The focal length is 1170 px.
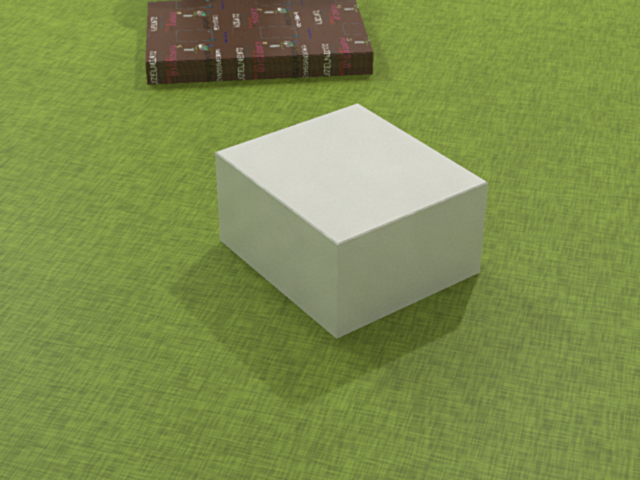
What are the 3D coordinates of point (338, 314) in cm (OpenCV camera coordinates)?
(1.1, 4.2, 66.4)

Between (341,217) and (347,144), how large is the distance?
0.09m

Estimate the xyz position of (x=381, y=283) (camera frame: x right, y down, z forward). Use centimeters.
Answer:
(3.6, 2.5, 67.5)

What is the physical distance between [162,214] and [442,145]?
8.61 inches

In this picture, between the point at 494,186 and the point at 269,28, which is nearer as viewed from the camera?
the point at 494,186

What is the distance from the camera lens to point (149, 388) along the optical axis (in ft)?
2.10

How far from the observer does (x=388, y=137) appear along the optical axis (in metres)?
0.74

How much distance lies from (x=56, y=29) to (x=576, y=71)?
1.497 ft

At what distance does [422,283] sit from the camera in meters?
0.70

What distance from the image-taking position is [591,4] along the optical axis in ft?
3.57

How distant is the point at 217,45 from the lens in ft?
3.16

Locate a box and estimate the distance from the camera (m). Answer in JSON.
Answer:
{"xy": [350, 216], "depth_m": 0.660}

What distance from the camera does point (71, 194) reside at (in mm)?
807

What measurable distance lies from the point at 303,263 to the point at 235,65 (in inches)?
12.51

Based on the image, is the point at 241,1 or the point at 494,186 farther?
the point at 241,1

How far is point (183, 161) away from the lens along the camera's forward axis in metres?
0.84

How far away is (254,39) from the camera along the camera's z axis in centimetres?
97.4

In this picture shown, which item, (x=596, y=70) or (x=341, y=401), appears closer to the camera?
(x=341, y=401)
